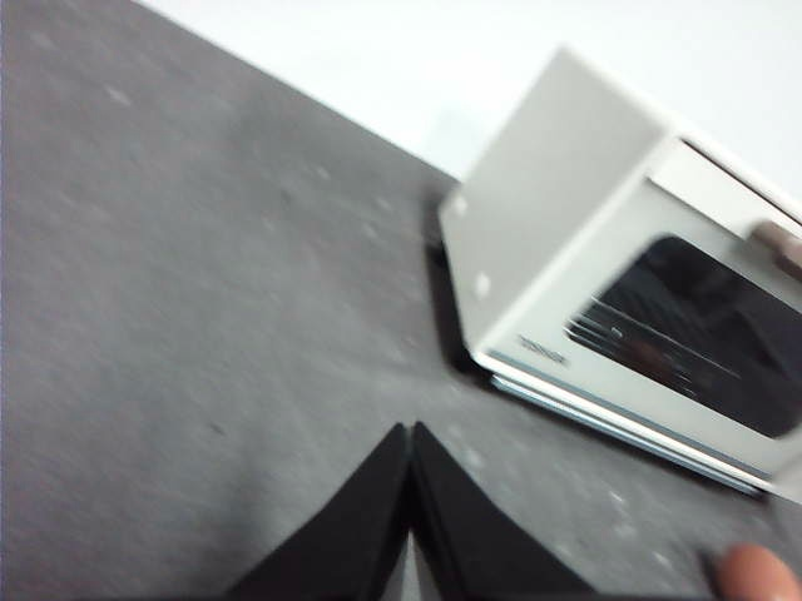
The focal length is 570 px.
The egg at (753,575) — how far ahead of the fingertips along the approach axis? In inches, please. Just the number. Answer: 6.7
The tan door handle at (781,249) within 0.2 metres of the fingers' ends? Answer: no
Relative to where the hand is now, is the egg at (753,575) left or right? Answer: right
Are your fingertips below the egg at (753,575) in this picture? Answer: no
